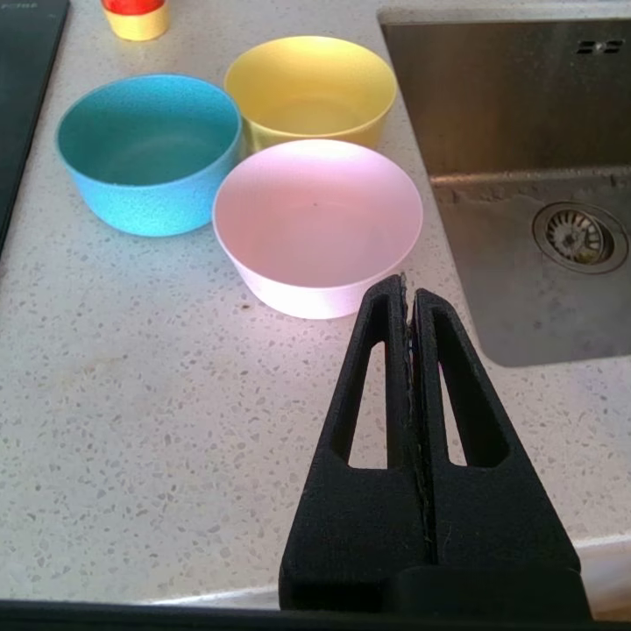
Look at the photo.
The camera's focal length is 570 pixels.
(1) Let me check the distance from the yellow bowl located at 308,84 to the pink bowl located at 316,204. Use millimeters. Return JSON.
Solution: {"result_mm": 132}
